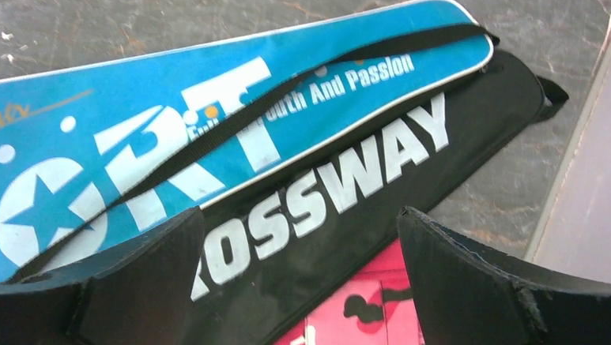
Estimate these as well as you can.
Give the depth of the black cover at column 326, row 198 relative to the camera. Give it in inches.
12.9
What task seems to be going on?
Handling long sports-style bags
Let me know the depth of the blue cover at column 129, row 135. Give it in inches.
12.2
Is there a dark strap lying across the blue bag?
Yes, a dark strap runs lengthwise across the blue bag.
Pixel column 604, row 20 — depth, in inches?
15.6
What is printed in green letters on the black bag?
The letters are white, not green.
